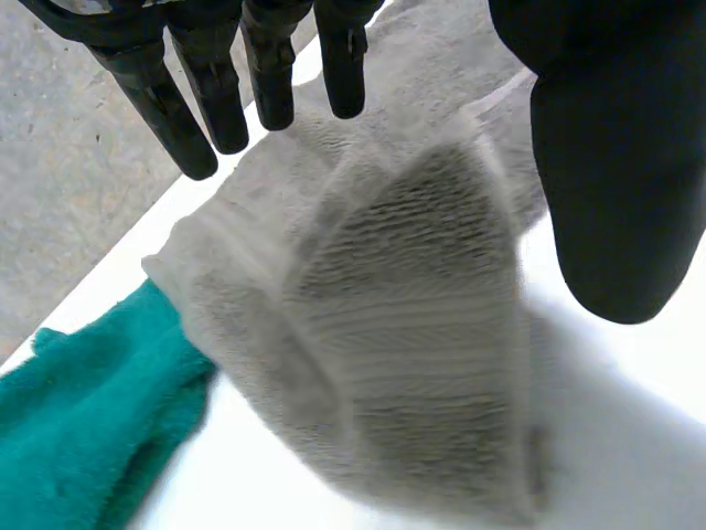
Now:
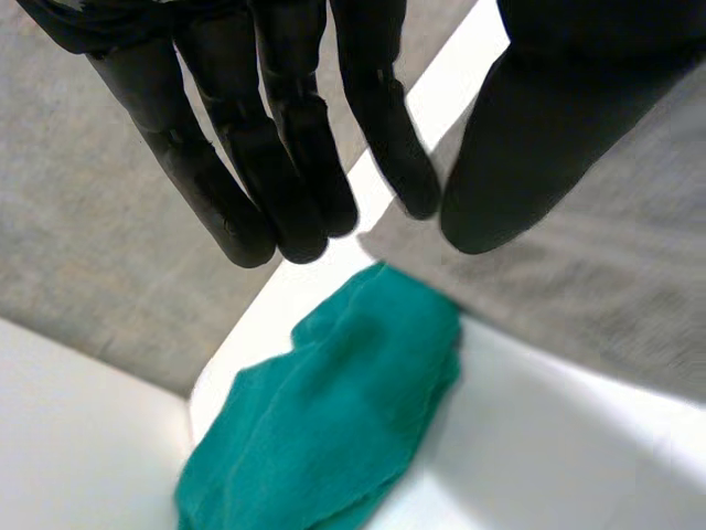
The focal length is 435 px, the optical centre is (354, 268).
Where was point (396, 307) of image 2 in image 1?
[150, 324]
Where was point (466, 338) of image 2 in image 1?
[221, 372]
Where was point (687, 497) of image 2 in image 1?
out of view
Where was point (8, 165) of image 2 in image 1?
out of view
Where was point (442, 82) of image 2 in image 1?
[311, 64]
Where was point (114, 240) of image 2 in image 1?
out of view
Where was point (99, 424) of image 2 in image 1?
out of view
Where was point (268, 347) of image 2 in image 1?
hidden
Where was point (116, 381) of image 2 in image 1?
out of view
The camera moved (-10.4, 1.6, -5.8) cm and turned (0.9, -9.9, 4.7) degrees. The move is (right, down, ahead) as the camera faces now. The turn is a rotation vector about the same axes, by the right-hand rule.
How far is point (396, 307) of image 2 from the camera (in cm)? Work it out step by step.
In image 1: (150, 324)
Lens distortion: small
Corrected for the turn = (150, 324) rotated by (-0.9, 9.9, -4.7) degrees = (240, 340)
Parallax in x = 240 - 396 = -156 px
Pixels from centre = 240 - 354 = -114 px
Depth = (focal length * move right - pixels from centre * move ahead) / parallax = (435 * (-10.4) - (-114) * (-5.8)) / (-156) = (-4524 - 661.2) / (-156) = -5185.2 / (-156) = 33.2 cm
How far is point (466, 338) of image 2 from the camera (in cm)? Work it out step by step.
In image 1: (221, 372)
Lens distortion: small
Corrected for the turn = (221, 372) rotated by (-0.9, 9.9, -4.7) degrees = (308, 383)
Parallax in x = 308 - 466 = -158 px
Pixels from centre = 308 - 354 = -46 px
Depth = (focal length * move right - pixels from centre * move ahead) / parallax = (435 * (-10.4) - (-46) * (-5.8)) / (-158) = (-4524 - 266.8) / (-158) = -4790.8 / (-158) = 30.3 cm
